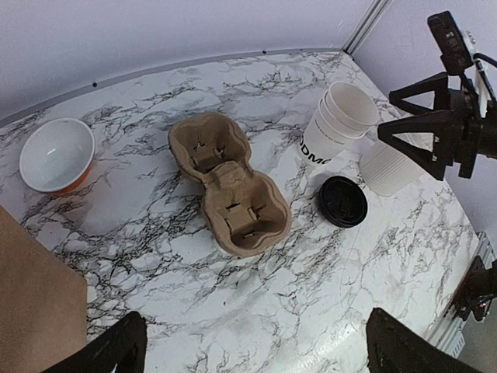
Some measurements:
Q1. Look at the brown paper bag located at (x=42, y=291). Is the round black lid farther from the camera than that, or closer?
A1. Farther.

Q2. Right or left: which way would the brown paper bag located at (x=42, y=291) need to move to be horizontally centred in the frame?
A2. Right.

Q3. For the brown paper bag located at (x=42, y=291) to end up at the round black lid, does it shift right or left?
A3. Right.

Q4. For moving the round black lid to the brown paper bag located at (x=42, y=291), state the direction in the image: up or down.
A4. Down.

